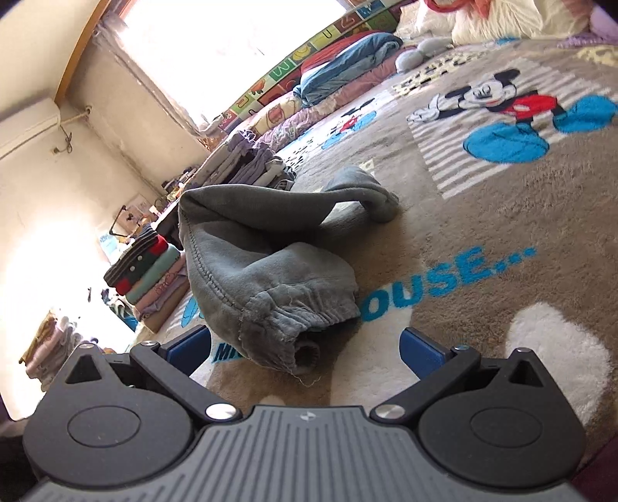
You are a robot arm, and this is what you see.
Which of the spot at pixel (502, 389) and the spot at pixel (504, 141) is at the greater distance from the camera?
The spot at pixel (504, 141)
What depth does the camera see the spot at pixel (146, 366) at?
~7.2 cm
I'd like the distance from the camera to the spot at pixel (403, 493).
~3.3 cm
Find out if the spot at pixel (347, 48) is farther than 200 cm from the camera
True or false?
False
